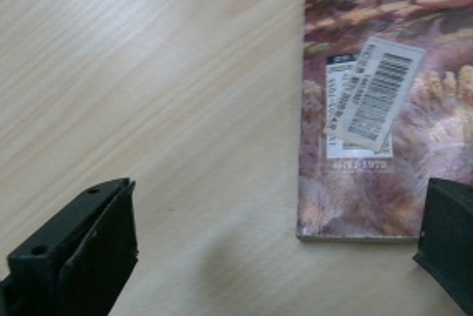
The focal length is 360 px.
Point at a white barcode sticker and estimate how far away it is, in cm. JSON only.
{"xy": [379, 82], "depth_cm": 12.6}
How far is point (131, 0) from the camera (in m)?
0.18
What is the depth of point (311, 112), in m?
0.13
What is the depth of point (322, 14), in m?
0.14
